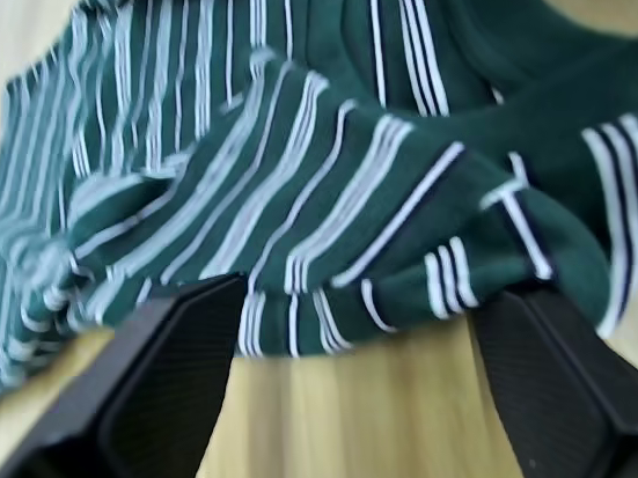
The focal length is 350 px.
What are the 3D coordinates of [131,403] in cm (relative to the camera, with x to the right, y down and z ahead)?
(-2.8, 2.5, 5.2)

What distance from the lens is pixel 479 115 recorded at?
0.110m

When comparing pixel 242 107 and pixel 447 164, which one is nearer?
pixel 447 164

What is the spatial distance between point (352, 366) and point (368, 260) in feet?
0.126

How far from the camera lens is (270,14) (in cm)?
18.6

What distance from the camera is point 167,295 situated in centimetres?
7.1

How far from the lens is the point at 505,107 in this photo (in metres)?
0.107

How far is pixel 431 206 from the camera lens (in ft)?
0.319

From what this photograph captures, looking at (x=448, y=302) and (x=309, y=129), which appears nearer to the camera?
(x=448, y=302)

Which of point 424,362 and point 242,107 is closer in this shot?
point 424,362

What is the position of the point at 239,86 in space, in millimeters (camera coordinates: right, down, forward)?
(-36, -70, 168)

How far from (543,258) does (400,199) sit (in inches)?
1.60

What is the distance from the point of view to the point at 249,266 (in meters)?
0.125

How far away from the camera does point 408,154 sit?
0.345 ft

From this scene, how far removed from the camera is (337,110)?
0.128 m

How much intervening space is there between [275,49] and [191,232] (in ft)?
0.317

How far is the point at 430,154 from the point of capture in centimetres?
10.0

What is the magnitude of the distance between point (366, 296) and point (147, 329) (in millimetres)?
57

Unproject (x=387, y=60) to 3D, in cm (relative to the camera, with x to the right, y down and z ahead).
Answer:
(2.4, -6.3, 13.0)

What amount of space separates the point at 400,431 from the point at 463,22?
135mm

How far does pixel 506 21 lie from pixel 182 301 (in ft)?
0.413
